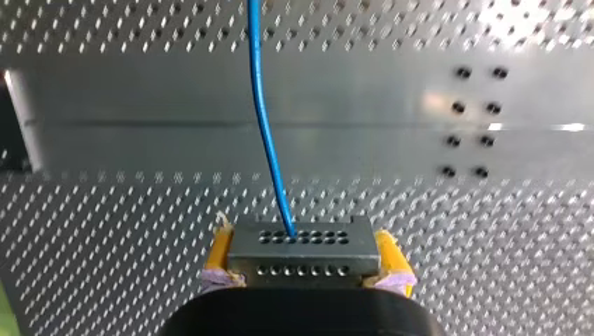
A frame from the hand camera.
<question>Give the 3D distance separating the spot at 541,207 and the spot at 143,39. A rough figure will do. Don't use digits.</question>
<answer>Four hundred four millimetres</answer>
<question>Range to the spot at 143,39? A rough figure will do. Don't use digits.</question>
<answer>Three hundred seventy-four millimetres</answer>
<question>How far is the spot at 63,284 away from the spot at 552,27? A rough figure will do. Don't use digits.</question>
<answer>Five hundred sixty-one millimetres</answer>
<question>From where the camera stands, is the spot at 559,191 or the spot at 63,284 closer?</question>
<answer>The spot at 559,191</answer>
